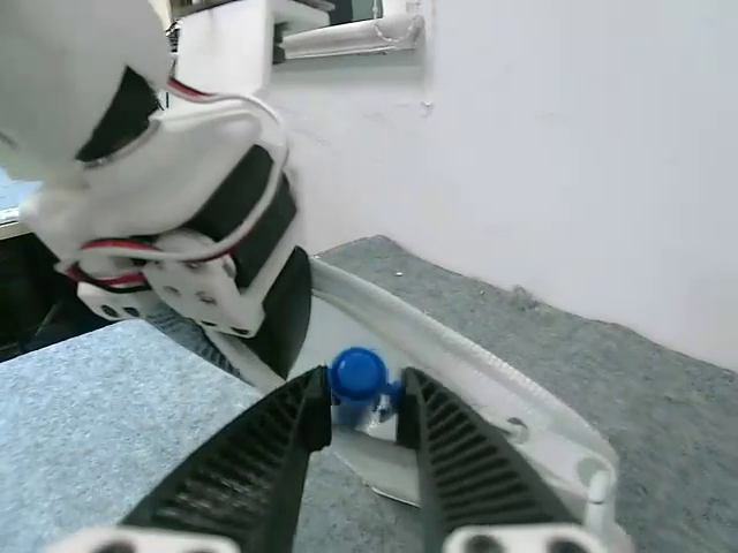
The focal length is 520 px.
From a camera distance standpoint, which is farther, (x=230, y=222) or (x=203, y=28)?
(x=203, y=28)

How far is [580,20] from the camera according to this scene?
407 mm

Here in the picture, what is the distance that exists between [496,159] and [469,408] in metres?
0.430

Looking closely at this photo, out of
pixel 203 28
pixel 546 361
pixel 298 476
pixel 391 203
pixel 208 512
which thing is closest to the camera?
pixel 208 512

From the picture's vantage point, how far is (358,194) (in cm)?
70.2

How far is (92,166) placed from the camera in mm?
128

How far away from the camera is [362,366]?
128mm

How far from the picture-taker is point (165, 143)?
0.425 ft

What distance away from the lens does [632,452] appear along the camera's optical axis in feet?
1.087

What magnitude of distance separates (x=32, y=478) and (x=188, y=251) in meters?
0.326

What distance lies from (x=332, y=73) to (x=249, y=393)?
43.4 centimetres

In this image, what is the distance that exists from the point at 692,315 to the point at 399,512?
27.3cm

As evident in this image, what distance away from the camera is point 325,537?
0.977ft

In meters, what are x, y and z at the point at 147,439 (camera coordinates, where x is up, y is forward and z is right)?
(-0.120, 0.384, -0.172)

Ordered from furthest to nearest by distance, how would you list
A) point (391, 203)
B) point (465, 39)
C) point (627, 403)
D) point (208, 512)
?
point (391, 203) → point (465, 39) → point (627, 403) → point (208, 512)

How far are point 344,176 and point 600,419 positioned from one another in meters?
0.473

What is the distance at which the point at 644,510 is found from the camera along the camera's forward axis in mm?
292

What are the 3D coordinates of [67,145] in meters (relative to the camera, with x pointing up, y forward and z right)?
(0.031, 0.121, -0.072)

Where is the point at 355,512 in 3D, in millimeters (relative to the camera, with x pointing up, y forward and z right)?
(-140, 311, -15)

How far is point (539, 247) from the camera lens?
0.497m

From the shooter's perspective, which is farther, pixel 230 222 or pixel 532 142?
pixel 532 142

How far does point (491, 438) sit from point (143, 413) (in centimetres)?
38.2

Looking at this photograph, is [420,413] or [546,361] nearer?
[420,413]
